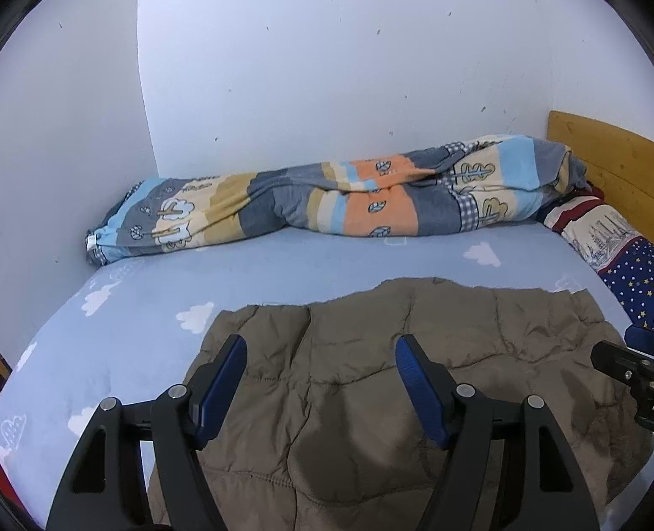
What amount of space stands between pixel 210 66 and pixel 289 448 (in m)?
1.265

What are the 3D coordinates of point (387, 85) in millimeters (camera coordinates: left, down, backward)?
(-243, -717, -836)

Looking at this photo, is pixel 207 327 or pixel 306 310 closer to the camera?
pixel 306 310

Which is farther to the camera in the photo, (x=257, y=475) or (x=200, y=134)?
(x=200, y=134)

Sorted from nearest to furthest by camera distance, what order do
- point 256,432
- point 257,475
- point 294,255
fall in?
point 257,475, point 256,432, point 294,255

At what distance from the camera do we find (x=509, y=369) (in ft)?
0.545

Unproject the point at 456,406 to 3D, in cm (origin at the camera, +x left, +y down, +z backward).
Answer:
(-4.0, 4.3, -6.4)

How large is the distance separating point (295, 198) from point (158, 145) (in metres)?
0.929

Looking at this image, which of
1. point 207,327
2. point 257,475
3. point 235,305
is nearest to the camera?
point 257,475

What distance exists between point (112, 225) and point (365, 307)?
0.861 m

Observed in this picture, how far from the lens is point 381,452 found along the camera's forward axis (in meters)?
0.138

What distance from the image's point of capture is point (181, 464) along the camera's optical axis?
40 millimetres

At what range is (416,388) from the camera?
8.2 centimetres

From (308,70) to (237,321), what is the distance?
1.003 meters

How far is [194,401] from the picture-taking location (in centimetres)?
6.4

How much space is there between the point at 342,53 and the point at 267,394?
111.1cm

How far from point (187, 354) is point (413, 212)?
0.550 meters

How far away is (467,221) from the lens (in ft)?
1.906

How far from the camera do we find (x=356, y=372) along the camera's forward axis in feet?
0.655

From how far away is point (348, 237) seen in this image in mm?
627

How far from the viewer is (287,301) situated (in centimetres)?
45.6

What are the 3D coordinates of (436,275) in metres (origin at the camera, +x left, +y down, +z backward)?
(-0.216, 0.018, -0.483)

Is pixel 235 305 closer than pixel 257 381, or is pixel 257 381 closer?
pixel 257 381
